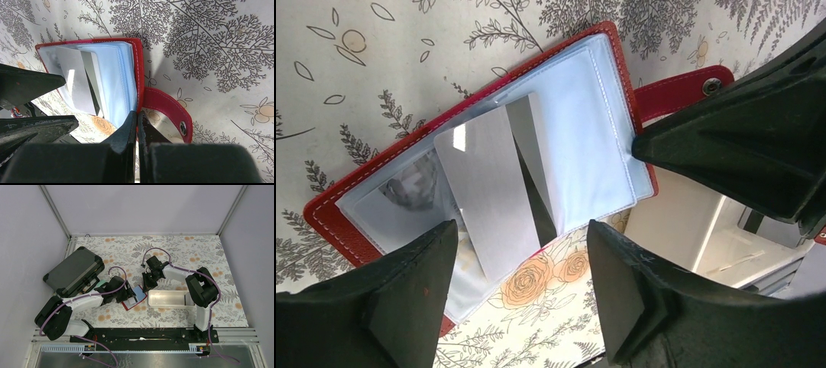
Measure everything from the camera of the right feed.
**Question:** what sideways move puts the gripper in line with the red card holder at (x=585, y=138) (cm)? Roughly is fine.
**Answer:** That's 3 centimetres right.

**Question:** How distant is the flowered table cover at (x=279, y=92) from the gripper fingertips (cm)? Roughly is fine.
**Answer:** That's about 10 centimetres.

**Question:** Along the approach vector, what's the offset from the TCP to the red card holder at (x=585, y=138) (cm)? Roughly is fine.
**Answer:** 5 centimetres or so.

